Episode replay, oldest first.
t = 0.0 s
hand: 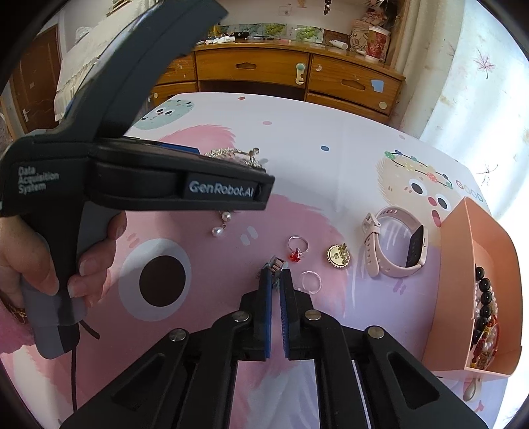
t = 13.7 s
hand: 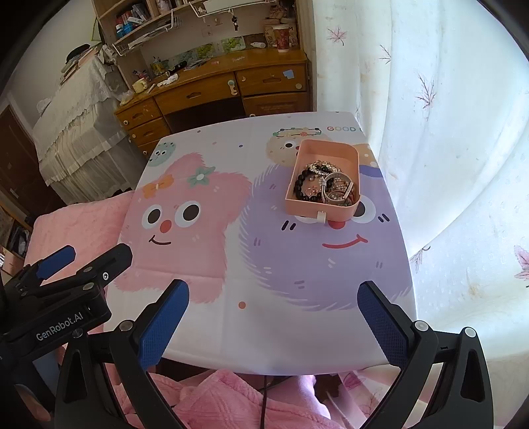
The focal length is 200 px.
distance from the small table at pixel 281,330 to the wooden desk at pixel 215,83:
44.6 in
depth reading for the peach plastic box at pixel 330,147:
17.8 in
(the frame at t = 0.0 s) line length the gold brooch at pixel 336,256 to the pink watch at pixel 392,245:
2.4 in
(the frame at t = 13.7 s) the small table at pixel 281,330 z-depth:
12.3 in
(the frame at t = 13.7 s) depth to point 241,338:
12.3 in
